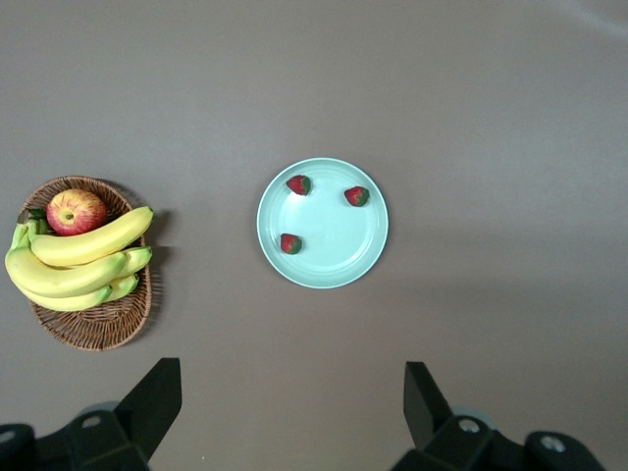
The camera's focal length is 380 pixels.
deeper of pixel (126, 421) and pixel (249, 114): pixel (249, 114)
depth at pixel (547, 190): 58.3 centimetres
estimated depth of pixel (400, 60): 56.8 centimetres
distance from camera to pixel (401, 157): 58.6 centimetres
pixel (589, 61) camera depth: 55.8 centimetres
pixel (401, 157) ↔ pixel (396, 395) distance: 39.2 centimetres
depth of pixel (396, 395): 63.5 centimetres
